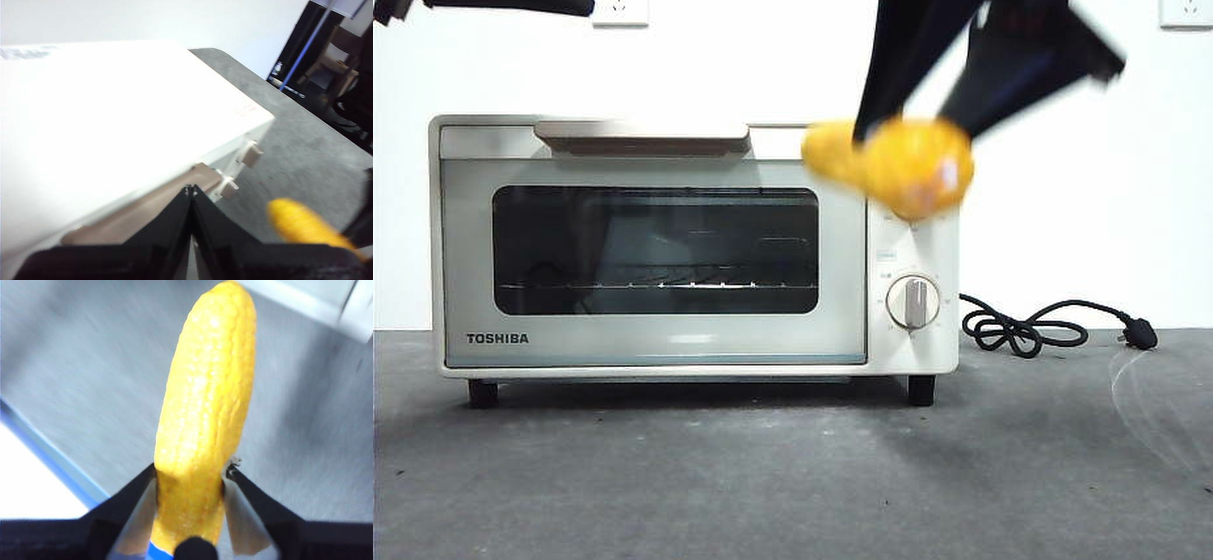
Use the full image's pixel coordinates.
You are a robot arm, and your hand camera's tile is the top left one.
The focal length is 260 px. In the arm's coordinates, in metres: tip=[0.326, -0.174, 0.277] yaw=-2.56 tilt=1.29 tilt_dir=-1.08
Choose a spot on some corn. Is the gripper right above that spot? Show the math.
Corn: pixel (305, 221)
Going straight down, the gripper lands at: (164, 265)
Gap right in the picture: about 0.122 m
Gap up in the picture: about 0.061 m
Picture right, in the arm's axes = (cos(yaw), sin(yaw)) = (cos(-2.56), sin(-2.56)) = (-0.836, -0.549)
Picture up, in the arm's axes = (-sin(yaw), cos(yaw)) = (0.549, -0.836)
Move = gap right * picture right + gap up * picture up = 0.122 * (-0.836, -0.549) + 0.061 * (0.549, -0.836) = (-0.069, -0.118) m
Goal = tip + move = (0.326, -0.174) + (-0.069, -0.118) = (0.257, -0.292) m
Distance to move = sqrt((-0.069)^2 + (-0.118)^2) = 0.137 m
Lined up (within 0.02 m)? 0.137 >= 0.02, so no
